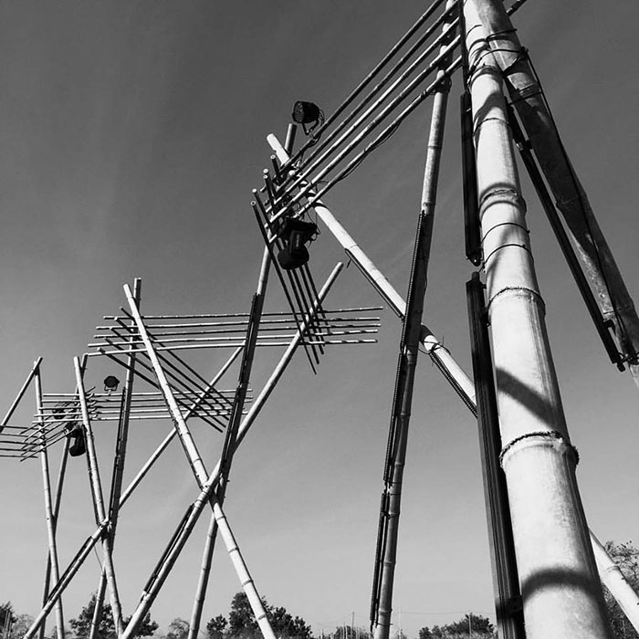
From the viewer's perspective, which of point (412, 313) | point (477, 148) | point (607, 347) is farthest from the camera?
point (412, 313)

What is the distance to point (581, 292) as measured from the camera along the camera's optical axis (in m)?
3.62

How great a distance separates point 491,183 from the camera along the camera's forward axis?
2676mm

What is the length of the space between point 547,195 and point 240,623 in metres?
51.5

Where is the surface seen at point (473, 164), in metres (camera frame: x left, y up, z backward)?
(-0.87, 0.87, -3.51)

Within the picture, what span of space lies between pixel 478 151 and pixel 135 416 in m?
9.67

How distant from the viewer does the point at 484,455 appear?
2.55m

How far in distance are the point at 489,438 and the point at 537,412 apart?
1.70ft

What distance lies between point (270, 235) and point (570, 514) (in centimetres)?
535

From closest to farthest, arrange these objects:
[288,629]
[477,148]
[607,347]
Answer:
[477,148]
[607,347]
[288,629]

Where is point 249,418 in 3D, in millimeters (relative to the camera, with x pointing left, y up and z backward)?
(857, -1215, -7645)

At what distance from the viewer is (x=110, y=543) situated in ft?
31.0

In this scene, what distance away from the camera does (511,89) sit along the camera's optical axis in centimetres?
324

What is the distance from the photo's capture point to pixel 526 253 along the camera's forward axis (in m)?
2.46

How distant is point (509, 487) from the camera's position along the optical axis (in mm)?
2037

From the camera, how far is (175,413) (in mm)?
7574

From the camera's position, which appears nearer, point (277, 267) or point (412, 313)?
point (412, 313)

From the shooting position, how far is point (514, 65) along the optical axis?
10.4 ft

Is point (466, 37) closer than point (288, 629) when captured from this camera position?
Yes

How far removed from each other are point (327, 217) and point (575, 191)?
2856mm

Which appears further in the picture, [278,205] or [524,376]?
[278,205]

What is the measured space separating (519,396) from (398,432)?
6.97ft

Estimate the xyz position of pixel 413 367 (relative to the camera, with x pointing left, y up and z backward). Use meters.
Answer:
(-0.66, -0.34, -4.37)
